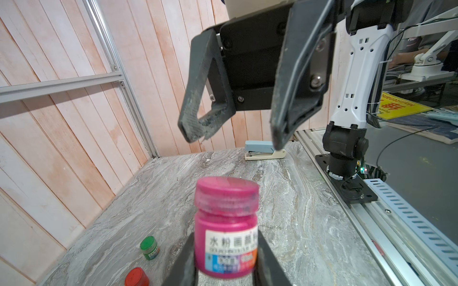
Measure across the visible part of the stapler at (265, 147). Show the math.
True size ~ 6.5 cm
Opposite edges: (265, 140), (265, 159)
Size in the image = 159 - 140 = 19 px
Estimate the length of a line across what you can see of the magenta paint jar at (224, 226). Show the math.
True size ~ 2.8 cm
Opposite edges: (195, 226), (257, 228)
Size in the image = sqrt((257 - 195)**2 + (228 - 226)**2) = 62 px
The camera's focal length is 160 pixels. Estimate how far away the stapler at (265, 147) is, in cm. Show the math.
Depth = focal length * true size / size in the image = 160 * 6.5 / 19 = 54.7 cm
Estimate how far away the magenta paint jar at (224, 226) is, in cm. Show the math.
Depth = focal length * true size / size in the image = 160 * 2.8 / 62 = 7.2 cm
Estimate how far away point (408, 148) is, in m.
0.492
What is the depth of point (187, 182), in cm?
57.1
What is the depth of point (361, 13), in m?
0.319
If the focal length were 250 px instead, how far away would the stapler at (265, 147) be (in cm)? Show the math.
Depth = focal length * true size / size in the image = 250 * 6.5 / 19 = 85.5 cm
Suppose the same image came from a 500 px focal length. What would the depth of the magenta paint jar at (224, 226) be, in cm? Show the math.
Depth = focal length * true size / size in the image = 500 * 2.8 / 62 = 22.6 cm
